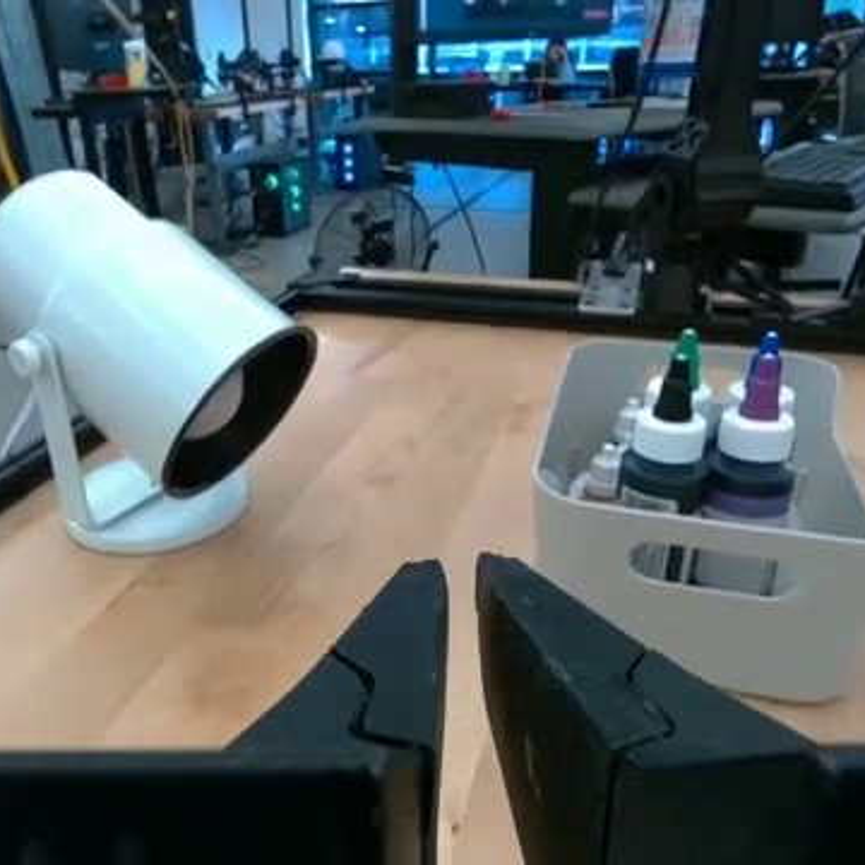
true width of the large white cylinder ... 9.5 centimeters
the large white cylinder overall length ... 17.4 centimeters
